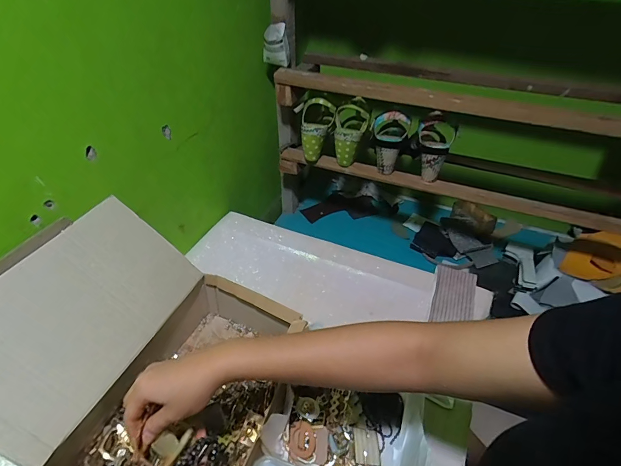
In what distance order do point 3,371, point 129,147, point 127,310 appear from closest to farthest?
point 3,371, point 127,310, point 129,147

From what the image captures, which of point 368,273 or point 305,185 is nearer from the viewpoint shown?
point 368,273

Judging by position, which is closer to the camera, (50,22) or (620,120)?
(50,22)

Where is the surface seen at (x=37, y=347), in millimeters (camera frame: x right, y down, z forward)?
(-332, 139, 438)

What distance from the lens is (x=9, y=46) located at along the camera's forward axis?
39.6 centimetres

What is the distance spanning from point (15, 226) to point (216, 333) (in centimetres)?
33.5

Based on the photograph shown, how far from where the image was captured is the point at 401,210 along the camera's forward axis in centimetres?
118.8

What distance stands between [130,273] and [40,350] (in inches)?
5.64

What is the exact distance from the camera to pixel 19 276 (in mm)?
449

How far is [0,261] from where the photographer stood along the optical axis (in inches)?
17.24

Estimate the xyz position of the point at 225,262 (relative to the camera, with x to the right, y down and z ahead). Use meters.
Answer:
(-0.185, 0.064, 0.782)

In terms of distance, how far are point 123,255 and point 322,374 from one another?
36.3 centimetres

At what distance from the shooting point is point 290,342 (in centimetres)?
36.6

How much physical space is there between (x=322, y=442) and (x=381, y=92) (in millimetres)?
640

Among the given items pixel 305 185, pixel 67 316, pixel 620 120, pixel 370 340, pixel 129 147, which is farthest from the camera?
pixel 305 185

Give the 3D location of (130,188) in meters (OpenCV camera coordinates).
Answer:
(-0.304, -0.075, 0.606)

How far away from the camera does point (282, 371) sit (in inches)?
13.96

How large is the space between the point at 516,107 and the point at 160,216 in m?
0.699

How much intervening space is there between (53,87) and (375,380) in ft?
1.695

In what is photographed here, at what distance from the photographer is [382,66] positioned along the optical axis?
845mm

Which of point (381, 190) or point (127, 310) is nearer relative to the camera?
point (127, 310)

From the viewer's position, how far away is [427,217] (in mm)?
1172

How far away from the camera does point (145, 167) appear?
24.47 inches
